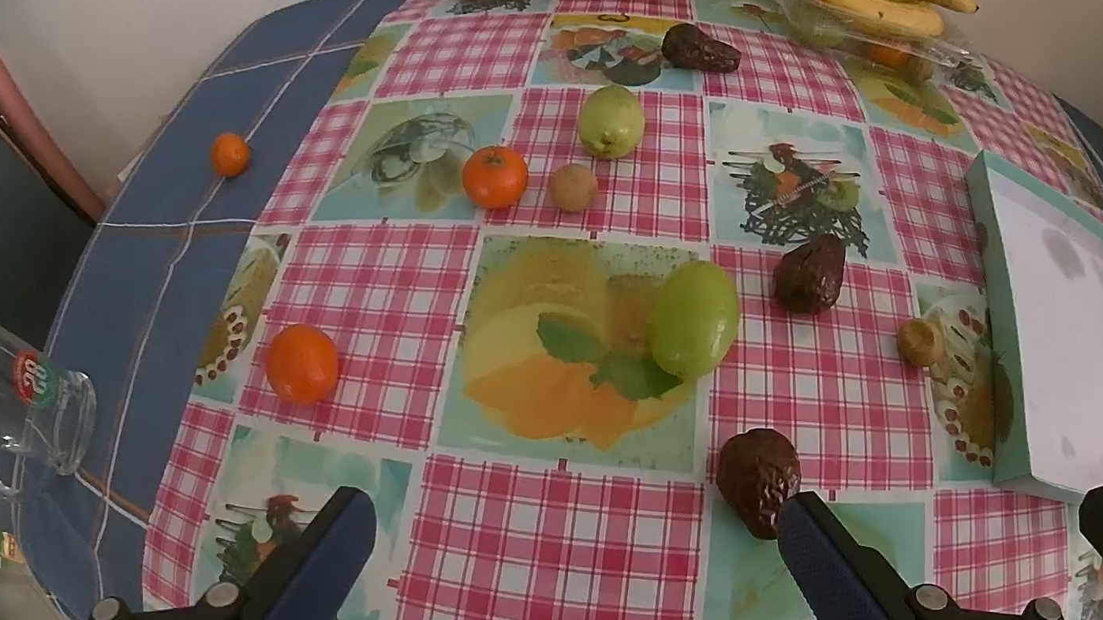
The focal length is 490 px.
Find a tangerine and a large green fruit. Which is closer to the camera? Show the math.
Tangerine: at (494, 175), depth ≈ 23.9 cm
Large green fruit: at (695, 317), depth ≈ 19.5 cm
Comparison: 19.5 < 23.9
Answer: large green fruit
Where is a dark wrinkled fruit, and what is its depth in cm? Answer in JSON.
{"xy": [758, 481], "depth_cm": 17.2}
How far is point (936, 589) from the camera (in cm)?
6.0
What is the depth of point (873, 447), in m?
0.196
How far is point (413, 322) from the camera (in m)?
0.237
